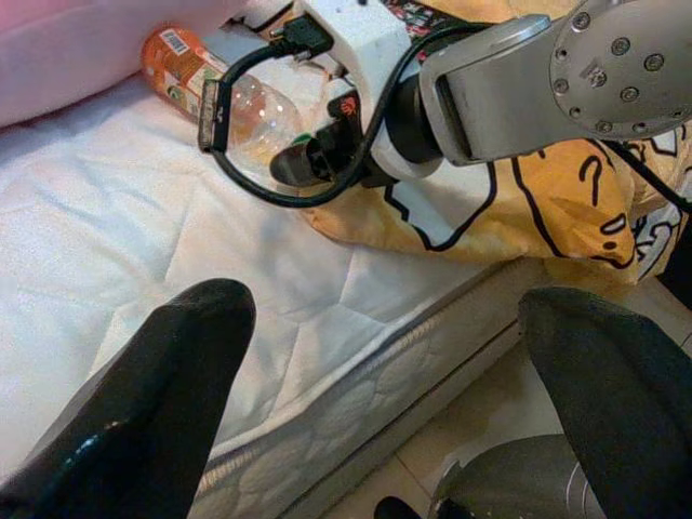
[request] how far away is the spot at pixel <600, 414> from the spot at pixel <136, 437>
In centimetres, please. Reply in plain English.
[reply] Best guess: 7.2 centimeters.
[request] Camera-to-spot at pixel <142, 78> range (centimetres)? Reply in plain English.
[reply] Maybe 38.3 centimeters.
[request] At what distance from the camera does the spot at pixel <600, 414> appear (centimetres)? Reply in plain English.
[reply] Maybe 7.5 centimeters.
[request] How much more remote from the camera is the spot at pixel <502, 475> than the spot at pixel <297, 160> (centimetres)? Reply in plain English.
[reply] 10.0 centimeters farther.
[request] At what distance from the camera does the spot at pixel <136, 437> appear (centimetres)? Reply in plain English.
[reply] Depth: 5.7 centimeters.
